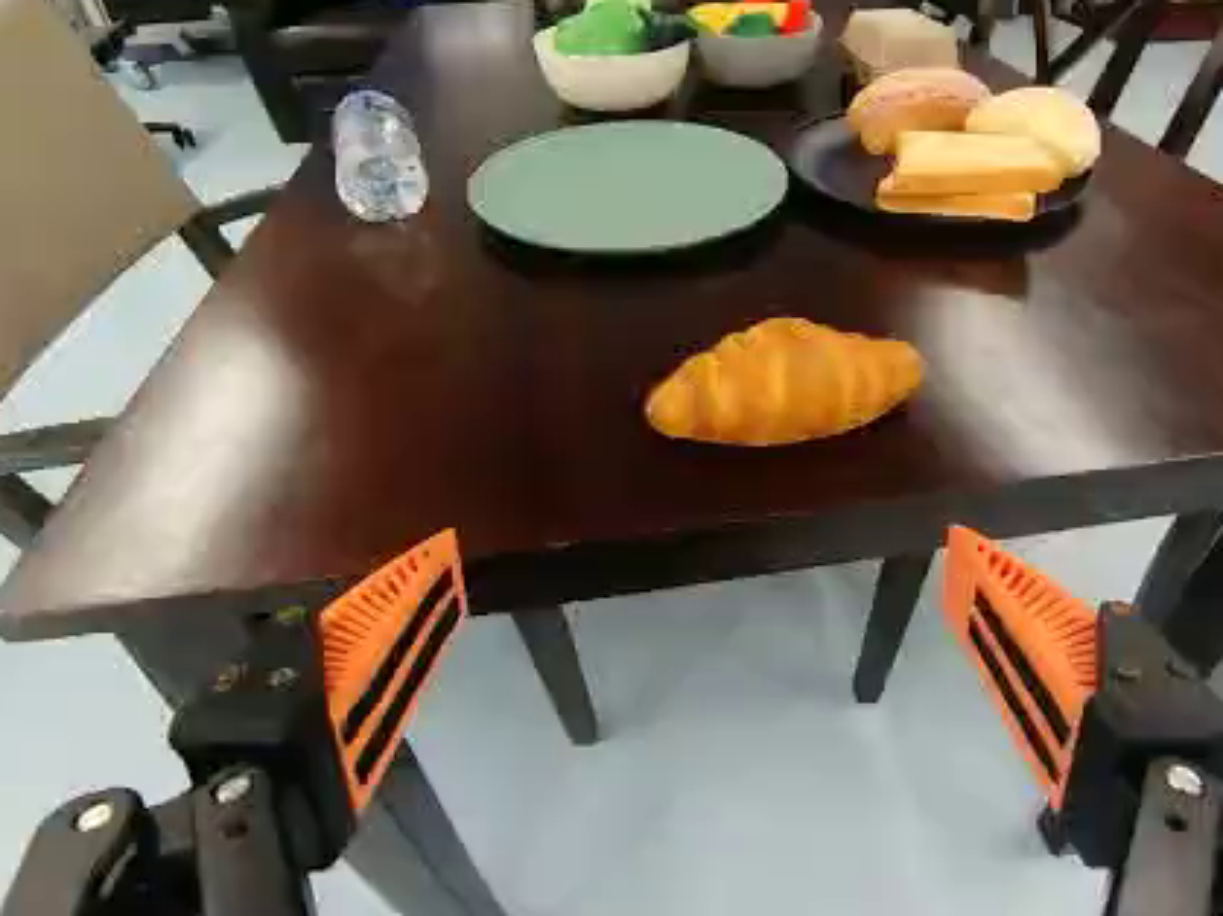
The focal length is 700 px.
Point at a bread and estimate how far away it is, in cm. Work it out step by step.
Position in the image: (917, 100)
Edges: (852, 126), (982, 81)
Size in the image = sqrt((982 - 852)^2 + (126 - 81)^2) = 138 px
True size ≈ 12.5 cm
Distance = focal length * true size / size in the image = 700 * 12.5 / 138 = 63.4 cm
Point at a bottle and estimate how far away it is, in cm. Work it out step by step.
Position in the image: (372, 129)
Edges: (337, 159), (418, 152)
Size in the image = sqrt((418 - 337)^2 + (159 - 152)^2) = 81 px
True size ≈ 5.8 cm
Distance = focal length * true size / size in the image = 700 * 5.8 / 81 = 50.1 cm
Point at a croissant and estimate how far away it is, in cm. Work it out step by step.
Position in the image: (786, 380)
Edges: (661, 382), (917, 382)
Size in the image = 917 - 661 = 256 px
True size ≈ 13.0 cm
Distance = focal length * true size / size in the image = 700 * 13.0 / 256 = 35.5 cm
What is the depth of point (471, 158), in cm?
63.5
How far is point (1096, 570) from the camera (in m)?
1.14
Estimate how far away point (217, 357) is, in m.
0.40
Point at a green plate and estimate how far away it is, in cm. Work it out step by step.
Position in the image: (605, 188)
Edges: (468, 186), (786, 186)
Size in the image = 786 - 468 = 318 px
True size ≈ 25.2 cm
Distance = focal length * true size / size in the image = 700 * 25.2 / 318 = 55.5 cm
